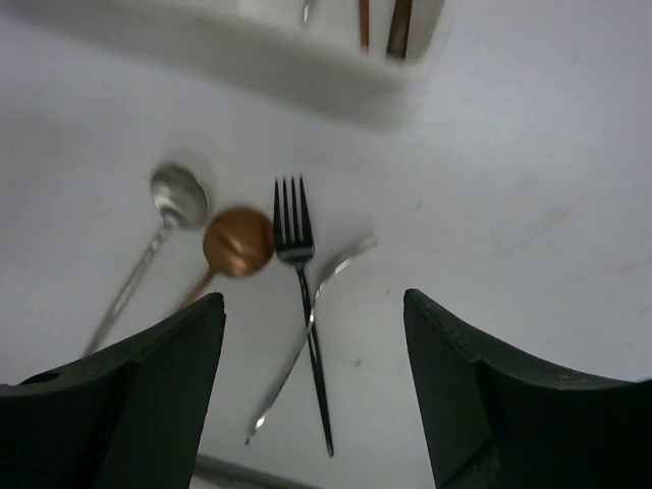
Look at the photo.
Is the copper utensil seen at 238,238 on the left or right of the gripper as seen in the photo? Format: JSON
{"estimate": "left"}
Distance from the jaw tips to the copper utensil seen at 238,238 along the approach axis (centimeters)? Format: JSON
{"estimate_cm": 10.1}
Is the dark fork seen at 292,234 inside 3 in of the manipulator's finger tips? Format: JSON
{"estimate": false}
